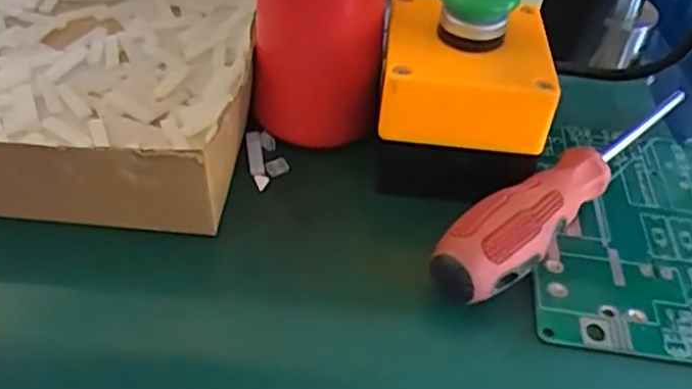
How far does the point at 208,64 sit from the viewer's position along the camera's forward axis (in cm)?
38.5

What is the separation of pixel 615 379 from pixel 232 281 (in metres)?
0.15

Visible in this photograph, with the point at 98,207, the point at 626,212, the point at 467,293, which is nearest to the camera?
the point at 467,293

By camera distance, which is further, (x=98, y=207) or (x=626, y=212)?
(x=626, y=212)

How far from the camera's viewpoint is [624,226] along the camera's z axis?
315 mm

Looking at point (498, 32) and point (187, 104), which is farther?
point (187, 104)

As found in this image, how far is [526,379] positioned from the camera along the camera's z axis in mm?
267

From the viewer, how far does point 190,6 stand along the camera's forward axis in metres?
0.44

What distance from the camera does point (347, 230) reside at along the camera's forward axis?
310 millimetres

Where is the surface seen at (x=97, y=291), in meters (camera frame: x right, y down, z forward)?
(-0.100, 0.039, 0.277)

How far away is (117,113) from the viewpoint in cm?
35.4

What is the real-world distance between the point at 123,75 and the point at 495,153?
0.683ft

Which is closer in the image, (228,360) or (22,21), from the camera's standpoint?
(228,360)

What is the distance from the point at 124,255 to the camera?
11.37 inches

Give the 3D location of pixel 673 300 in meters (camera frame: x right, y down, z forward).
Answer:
(0.133, 0.043, 0.284)

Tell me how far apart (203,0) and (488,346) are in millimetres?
292

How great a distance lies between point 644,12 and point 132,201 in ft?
1.51

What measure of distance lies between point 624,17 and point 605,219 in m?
0.31

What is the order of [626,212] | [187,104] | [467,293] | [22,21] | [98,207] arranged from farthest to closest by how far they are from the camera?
1. [22,21]
2. [187,104]
3. [626,212]
4. [98,207]
5. [467,293]

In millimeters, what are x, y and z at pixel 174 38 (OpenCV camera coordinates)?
(-103, -94, 414)

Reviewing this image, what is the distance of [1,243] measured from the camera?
292 millimetres

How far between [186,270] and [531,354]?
0.14 meters

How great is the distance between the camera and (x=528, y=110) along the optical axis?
28.3 cm
